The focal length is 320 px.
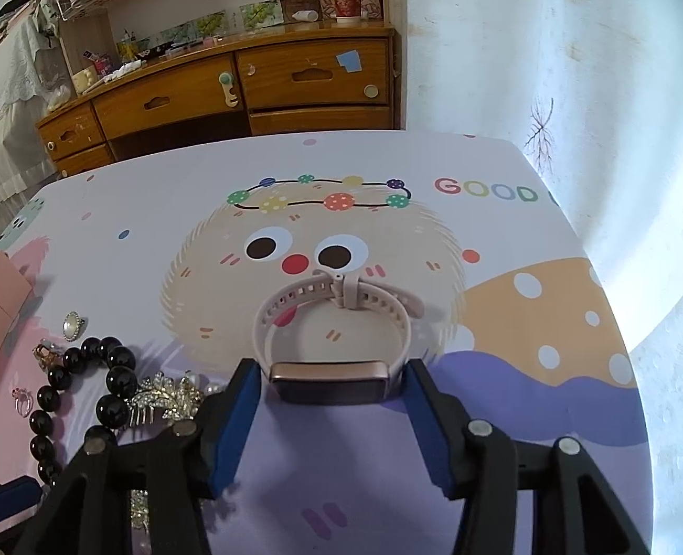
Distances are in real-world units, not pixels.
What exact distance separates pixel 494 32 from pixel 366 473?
37.7 centimetres

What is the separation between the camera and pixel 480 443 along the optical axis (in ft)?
0.22

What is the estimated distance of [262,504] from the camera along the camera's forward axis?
0.318 ft

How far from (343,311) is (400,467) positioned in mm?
77

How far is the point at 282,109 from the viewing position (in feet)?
2.20

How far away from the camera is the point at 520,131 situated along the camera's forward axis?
258mm

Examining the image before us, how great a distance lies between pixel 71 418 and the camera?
0.12 m

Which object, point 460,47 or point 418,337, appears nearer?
point 418,337

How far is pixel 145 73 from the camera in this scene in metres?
0.58

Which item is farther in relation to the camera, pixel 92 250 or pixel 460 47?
pixel 460 47

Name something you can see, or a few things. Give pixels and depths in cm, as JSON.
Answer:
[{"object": "pale pink wristwatch", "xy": [331, 388], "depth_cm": 11.1}, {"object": "cartoon-printed cloth", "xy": [562, 420], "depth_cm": 10.6}]

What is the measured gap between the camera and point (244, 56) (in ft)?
1.85

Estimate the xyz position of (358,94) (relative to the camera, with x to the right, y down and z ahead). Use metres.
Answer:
(0.039, -0.403, 0.627)

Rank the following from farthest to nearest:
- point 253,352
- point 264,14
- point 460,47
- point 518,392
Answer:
point 264,14 > point 460,47 > point 253,352 > point 518,392

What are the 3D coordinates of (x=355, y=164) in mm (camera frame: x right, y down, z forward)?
(12, -89, 243)

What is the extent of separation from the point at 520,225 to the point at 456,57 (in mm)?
217

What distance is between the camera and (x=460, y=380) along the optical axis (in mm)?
126

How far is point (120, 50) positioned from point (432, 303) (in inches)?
59.82
